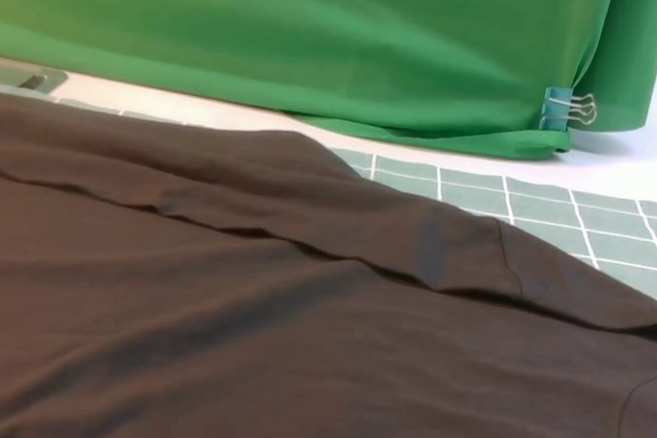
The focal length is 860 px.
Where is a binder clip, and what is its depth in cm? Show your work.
Position in the image: (564, 107)
Opposite edges: (542, 108), (597, 112)
Size in pixels = √((597 - 542)² + (112 - 108)²) = 55 px
Physical size ≈ 4.5 cm
Distance from the camera = focal length × physical size / size in pixels = 860 × 4.5 / 55 = 70.4 cm
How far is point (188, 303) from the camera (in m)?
0.437
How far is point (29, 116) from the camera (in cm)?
57.8
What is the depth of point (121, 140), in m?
0.570
